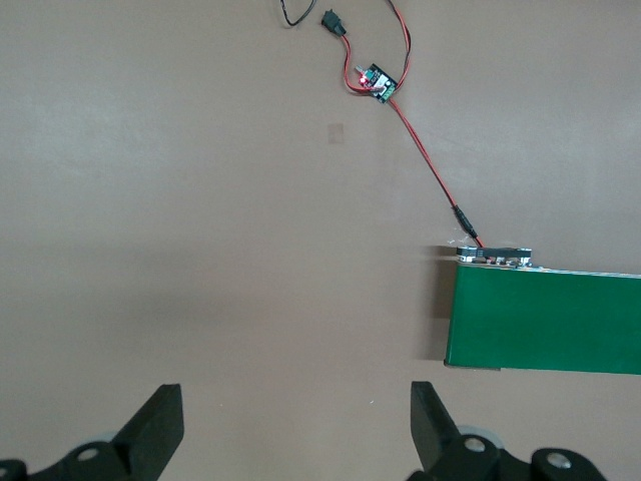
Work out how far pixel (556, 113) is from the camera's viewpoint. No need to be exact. 587 millimeters
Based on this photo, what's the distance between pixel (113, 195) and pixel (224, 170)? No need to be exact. 174 millimeters
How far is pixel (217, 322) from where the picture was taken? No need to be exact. 620 millimeters
